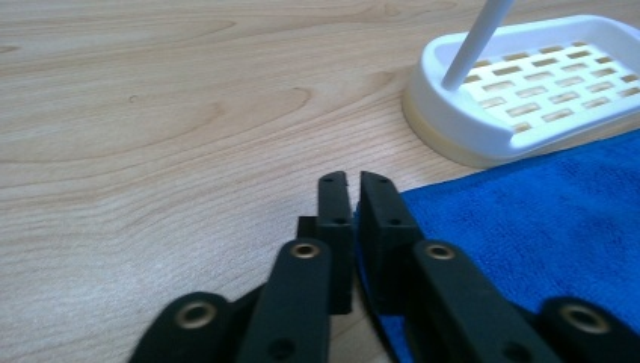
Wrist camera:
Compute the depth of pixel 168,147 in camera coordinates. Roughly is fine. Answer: 5 inches
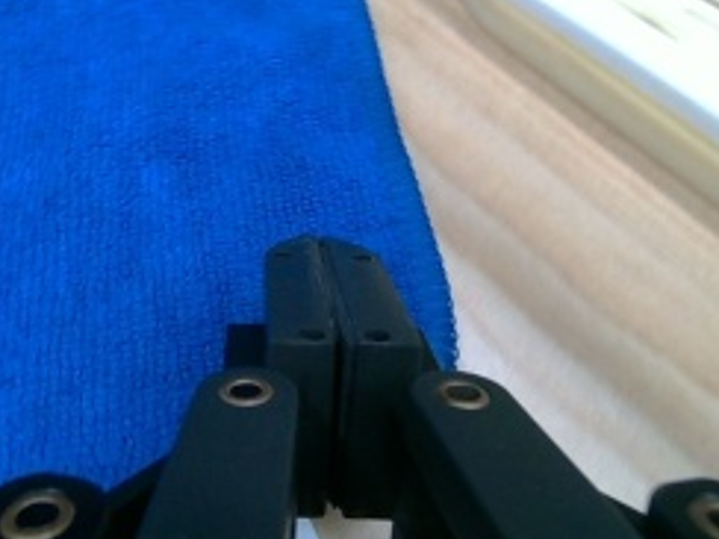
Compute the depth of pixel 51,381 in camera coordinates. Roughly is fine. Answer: 3 inches
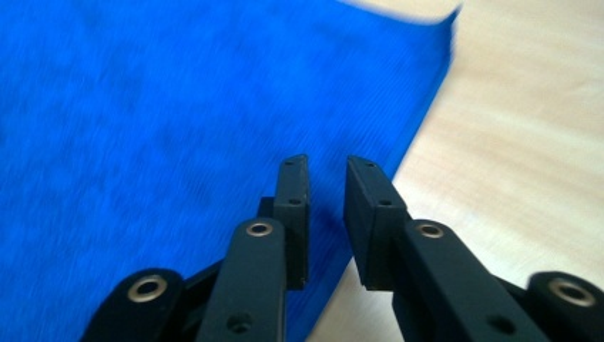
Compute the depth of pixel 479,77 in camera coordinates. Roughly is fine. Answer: 7 inches
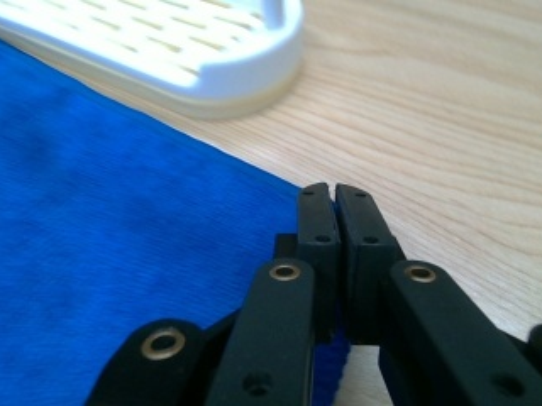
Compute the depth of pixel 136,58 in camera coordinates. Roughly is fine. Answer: 6 inches
